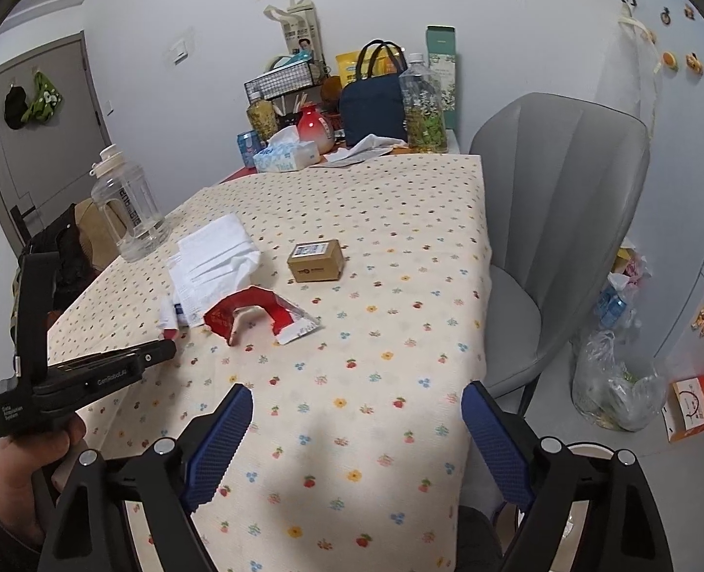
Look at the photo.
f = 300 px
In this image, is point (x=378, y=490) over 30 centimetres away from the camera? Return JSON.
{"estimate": false}

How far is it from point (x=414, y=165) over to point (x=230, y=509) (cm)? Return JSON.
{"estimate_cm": 56.6}

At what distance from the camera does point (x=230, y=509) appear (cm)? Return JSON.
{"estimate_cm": 13.2}

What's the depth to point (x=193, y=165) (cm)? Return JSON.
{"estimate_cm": 127.0}

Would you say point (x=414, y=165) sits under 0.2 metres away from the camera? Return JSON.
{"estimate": false}

